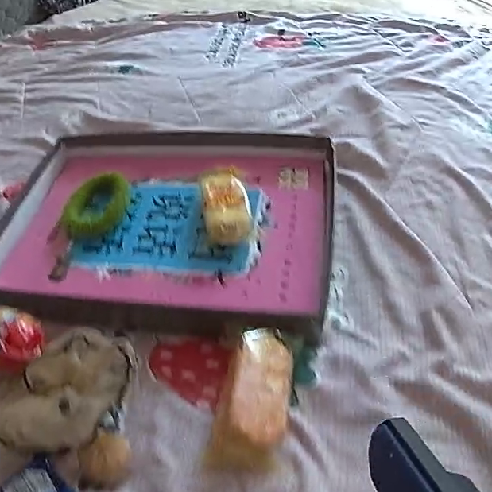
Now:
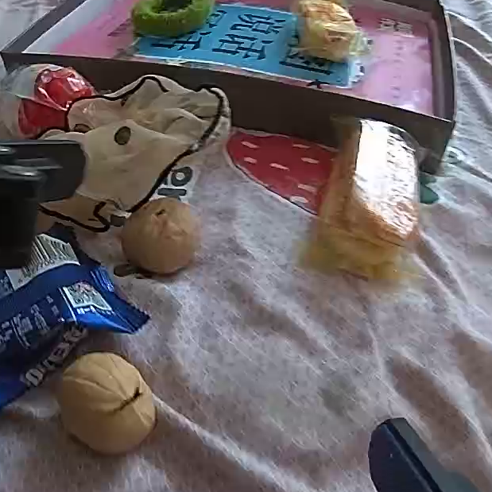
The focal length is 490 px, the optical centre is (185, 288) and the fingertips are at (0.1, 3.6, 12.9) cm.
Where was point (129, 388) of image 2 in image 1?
out of view
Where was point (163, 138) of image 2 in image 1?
[92, 402]
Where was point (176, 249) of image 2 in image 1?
[115, 473]
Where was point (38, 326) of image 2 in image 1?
out of view
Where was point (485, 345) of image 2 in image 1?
out of view
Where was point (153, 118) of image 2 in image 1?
[84, 379]
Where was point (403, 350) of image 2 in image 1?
out of view
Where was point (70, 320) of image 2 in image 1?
out of view
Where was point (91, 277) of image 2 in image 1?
out of view
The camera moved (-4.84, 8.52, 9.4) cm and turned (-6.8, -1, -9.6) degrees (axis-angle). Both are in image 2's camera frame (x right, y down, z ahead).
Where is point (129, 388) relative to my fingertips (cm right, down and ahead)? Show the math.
Match in image 1: out of view, so can't triangulate
Depth by eye ≈ 14.7 cm
Right of the camera = (x − centre x) × depth / focal length = (129 − 185) × 14.7 / 490 = -1.7 cm
Down from the camera = (y − centre y) × depth / focal length = (388 − 288) × 14.7 / 490 = 3.0 cm
Offset = (right, down, depth) − fingertips = (-1.7, 3.0, 14.7) − (0.1, 3.6, 12.9) = (-1.8, -0.6, 1.8) cm
Would closing now pinch that exact spot? no
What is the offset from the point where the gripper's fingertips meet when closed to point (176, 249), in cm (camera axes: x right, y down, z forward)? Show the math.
Match in image 1: (115, 473)
Lens distortion: too large to triangulate
Depth by eye ≈ 19.7 cm
Right of the camera = (x − centre x) × depth / focal length = (176 − 185) × 19.7 / 490 = -0.4 cm
Down from the camera = (y − centre y) × depth / focal length = (249 − 288) × 19.7 / 490 = -1.6 cm
Offset = (right, down, depth) − fingertips = (-0.4, -1.6, 19.7) − (0.1, 3.6, 12.9) = (-0.5, -5.2, 6.8) cm
Would closing now pinch that exact spot? no
